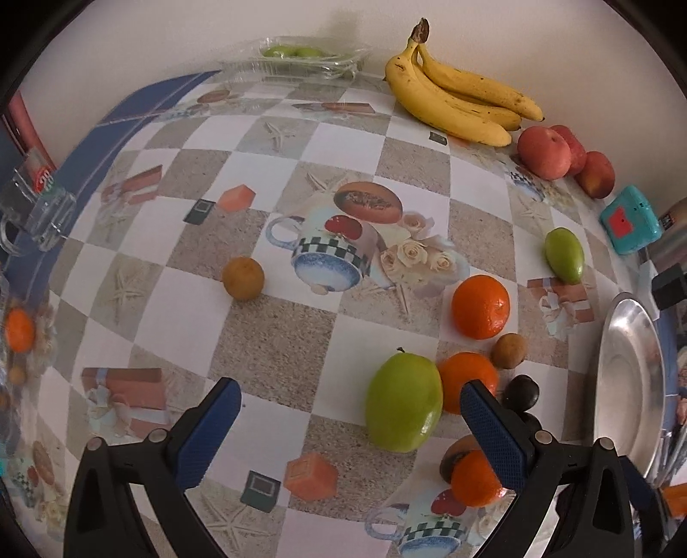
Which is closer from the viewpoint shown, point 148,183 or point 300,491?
point 300,491

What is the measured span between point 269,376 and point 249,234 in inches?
3.94

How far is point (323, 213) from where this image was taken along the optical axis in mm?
187

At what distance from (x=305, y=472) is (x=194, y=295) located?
13.3 centimetres

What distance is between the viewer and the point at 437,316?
16.8 centimetres

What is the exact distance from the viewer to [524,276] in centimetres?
18.7

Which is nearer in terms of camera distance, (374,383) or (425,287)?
(374,383)

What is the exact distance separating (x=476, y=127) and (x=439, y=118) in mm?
43

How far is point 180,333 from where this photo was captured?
14.7 cm

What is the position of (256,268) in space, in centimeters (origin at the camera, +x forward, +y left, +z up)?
(14.8, 5.4, 2.0)

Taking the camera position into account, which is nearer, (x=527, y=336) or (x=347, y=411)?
(x=347, y=411)

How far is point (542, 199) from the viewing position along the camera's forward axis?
226 mm

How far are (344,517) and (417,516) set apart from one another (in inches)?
1.82

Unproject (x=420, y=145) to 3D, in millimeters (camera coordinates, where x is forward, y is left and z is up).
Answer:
(225, -73, 159)

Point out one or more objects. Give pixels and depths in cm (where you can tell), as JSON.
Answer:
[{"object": "small brown fruit", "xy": [242, 278], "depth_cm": 14.2}, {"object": "big green fruit", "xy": [403, 401], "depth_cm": 11.4}, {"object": "glass mug", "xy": [38, 206]}]

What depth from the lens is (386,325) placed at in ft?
0.535

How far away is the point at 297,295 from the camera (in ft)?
0.539

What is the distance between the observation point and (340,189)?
196 millimetres
